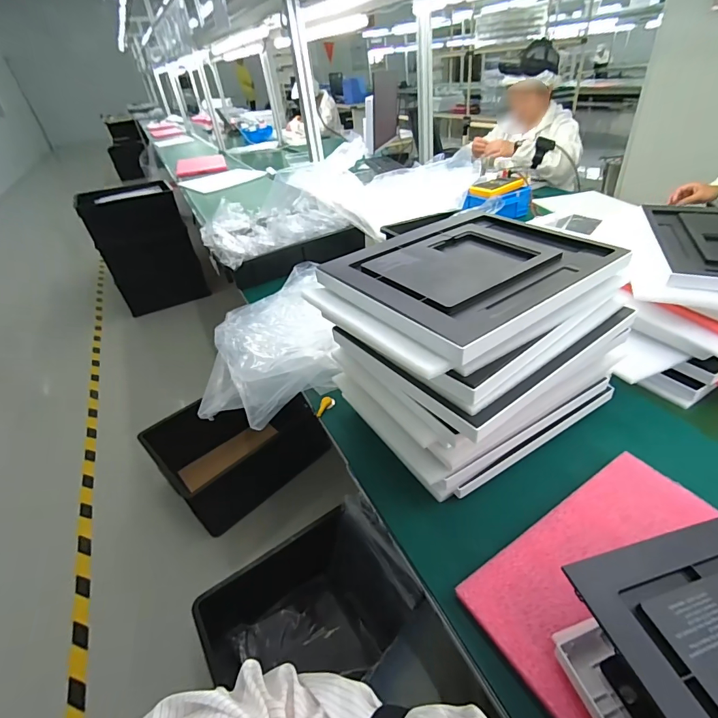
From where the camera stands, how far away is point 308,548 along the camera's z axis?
1.359 m

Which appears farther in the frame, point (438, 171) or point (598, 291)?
point (438, 171)

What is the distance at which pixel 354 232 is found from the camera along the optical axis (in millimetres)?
1157

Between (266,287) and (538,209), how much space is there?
37.15 inches

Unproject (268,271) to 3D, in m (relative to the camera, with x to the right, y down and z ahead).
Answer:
(-0.243, -0.238, 1.120)

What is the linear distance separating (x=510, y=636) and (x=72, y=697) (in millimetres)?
1284

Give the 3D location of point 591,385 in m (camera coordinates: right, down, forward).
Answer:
(0.329, 0.038, 0.542)

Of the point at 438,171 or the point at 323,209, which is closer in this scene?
the point at 323,209

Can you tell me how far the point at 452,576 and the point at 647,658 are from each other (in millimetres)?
199

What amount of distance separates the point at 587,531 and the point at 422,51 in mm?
1536

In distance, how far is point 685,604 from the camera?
27.8 centimetres

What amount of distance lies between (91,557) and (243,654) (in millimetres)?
683

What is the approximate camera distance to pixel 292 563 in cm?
138.6

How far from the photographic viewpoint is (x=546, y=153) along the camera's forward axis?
1.473 m

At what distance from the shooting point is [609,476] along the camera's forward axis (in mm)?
467

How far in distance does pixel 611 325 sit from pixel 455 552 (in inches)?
12.85

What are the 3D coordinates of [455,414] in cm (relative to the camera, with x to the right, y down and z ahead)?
(9.5, 5.4, 38.0)

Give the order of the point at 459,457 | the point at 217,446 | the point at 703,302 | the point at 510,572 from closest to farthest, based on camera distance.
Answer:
the point at 510,572 < the point at 459,457 < the point at 703,302 < the point at 217,446

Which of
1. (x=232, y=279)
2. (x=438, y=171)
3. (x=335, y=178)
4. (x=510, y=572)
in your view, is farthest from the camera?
(x=438, y=171)

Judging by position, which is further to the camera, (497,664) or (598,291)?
(598,291)

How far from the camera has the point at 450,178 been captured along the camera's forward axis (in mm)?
1252

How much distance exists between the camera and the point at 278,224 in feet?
3.845

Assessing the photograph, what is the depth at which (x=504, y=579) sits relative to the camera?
0.392m
